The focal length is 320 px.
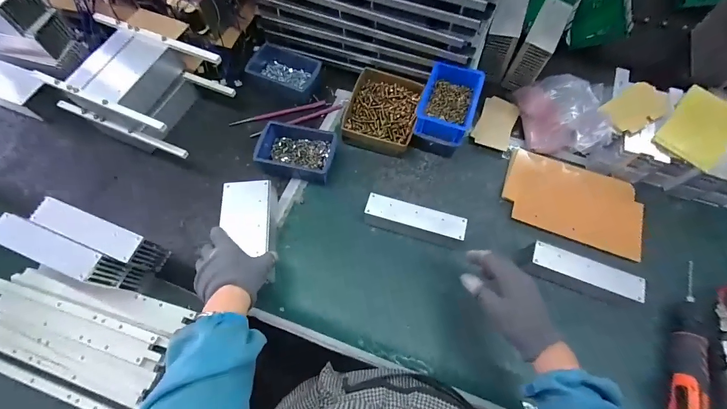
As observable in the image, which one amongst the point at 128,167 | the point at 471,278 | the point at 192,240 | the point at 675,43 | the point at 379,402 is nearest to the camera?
the point at 379,402

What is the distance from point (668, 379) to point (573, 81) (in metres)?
0.521

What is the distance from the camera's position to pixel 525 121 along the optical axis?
26.50 inches

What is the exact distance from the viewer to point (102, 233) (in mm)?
457

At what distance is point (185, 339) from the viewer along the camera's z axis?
34.4cm

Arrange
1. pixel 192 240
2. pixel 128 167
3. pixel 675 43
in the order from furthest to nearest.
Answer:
pixel 675 43 > pixel 128 167 > pixel 192 240

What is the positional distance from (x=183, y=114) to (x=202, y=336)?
536 mm

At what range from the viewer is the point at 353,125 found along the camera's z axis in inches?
26.38

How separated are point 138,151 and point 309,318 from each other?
502 millimetres

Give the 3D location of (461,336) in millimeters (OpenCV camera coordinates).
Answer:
(168, 227, 555)

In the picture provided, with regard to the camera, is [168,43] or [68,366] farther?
[168,43]

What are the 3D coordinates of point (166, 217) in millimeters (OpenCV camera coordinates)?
(-358, 24, 588)

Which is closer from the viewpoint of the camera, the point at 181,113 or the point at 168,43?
the point at 168,43

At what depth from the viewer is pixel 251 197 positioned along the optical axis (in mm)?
563

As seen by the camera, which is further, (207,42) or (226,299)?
(207,42)

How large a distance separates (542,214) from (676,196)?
0.270 meters

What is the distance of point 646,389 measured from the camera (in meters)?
0.503

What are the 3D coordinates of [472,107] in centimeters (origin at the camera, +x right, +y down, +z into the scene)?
(20.5, -18.2, 60.9)

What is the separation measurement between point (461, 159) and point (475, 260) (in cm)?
27.6

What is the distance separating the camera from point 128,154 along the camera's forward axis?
66.7 cm

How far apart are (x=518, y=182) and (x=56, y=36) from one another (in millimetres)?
1016

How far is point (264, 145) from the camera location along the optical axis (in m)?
0.630

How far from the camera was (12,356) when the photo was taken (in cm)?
49.4
